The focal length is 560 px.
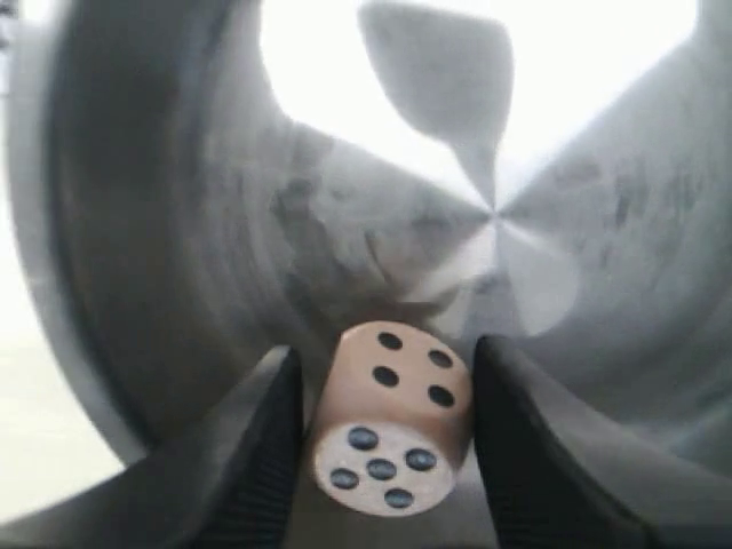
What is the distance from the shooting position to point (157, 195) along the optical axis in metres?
0.132

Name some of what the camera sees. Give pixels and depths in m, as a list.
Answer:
- die [391, 429]: 0.103 m

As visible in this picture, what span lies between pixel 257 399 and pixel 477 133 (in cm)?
7.8

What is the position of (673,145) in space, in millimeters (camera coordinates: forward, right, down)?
(127, 69, -24)

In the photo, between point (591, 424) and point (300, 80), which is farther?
point (300, 80)

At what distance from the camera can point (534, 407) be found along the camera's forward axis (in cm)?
8.5

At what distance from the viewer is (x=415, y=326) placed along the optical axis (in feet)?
0.494

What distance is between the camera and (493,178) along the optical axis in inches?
5.27

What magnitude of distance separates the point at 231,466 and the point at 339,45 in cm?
9.2

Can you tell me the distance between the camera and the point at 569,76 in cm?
12.4

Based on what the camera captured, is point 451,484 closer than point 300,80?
Yes

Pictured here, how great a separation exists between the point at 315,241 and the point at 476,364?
0.056m

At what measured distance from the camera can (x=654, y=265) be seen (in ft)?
0.451

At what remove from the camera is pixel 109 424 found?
118mm

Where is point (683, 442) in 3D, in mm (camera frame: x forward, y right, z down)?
(150, 84, 50)

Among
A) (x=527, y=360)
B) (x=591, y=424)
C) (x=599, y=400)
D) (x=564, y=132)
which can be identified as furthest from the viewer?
(x=599, y=400)

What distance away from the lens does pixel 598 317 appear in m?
0.144

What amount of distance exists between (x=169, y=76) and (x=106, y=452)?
122 mm
